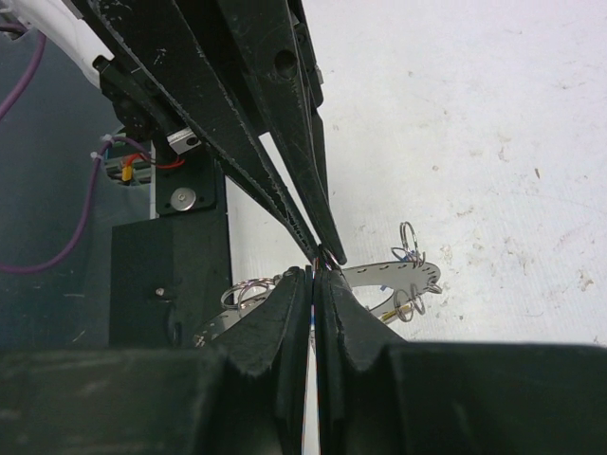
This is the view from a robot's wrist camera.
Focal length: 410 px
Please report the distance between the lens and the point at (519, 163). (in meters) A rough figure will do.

0.45 metres

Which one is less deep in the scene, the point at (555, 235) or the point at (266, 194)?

the point at (266, 194)

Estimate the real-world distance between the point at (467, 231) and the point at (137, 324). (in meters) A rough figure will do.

0.36 metres

